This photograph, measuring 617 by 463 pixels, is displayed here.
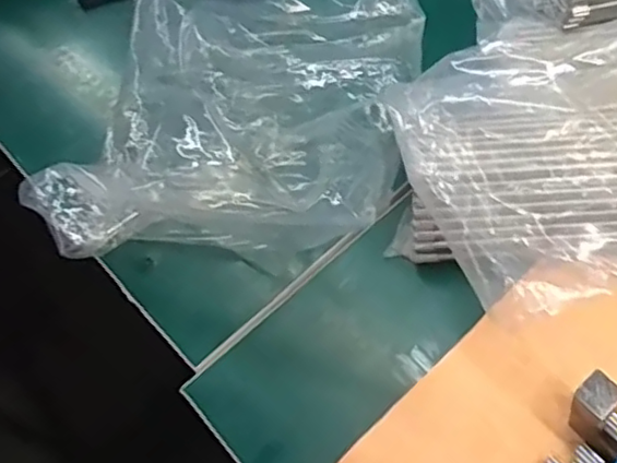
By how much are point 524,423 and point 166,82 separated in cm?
42.2

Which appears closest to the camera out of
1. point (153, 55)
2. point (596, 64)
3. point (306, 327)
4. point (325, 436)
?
point (596, 64)

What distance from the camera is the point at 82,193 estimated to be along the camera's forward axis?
0.489m

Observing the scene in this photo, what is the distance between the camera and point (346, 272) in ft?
1.519

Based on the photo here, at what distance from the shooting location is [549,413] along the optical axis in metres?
0.369

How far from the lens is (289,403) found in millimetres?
420

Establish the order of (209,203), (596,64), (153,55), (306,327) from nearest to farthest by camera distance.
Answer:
1. (596,64)
2. (306,327)
3. (209,203)
4. (153,55)

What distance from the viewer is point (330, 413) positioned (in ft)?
1.346

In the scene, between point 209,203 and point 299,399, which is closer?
point 299,399

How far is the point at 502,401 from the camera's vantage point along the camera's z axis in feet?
1.228

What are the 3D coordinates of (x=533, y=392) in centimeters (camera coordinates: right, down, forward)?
(13.1, 9.3, 37.4)

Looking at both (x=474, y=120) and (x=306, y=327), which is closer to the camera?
(x=474, y=120)

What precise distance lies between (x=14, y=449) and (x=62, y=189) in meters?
0.884

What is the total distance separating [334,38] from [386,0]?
6.1 cm

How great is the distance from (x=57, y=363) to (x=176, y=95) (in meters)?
0.740

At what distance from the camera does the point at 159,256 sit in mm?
515

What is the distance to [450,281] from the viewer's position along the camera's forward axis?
44.7 cm

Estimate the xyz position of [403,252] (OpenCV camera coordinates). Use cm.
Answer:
(6.9, 1.4, 46.0)

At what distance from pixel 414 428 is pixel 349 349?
0.076m

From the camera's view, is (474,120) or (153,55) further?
(153,55)

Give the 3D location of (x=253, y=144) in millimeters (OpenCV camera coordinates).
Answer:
(-42, -73, 545)

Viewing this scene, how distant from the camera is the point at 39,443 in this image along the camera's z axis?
1.240 m

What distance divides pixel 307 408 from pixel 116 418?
0.943 m
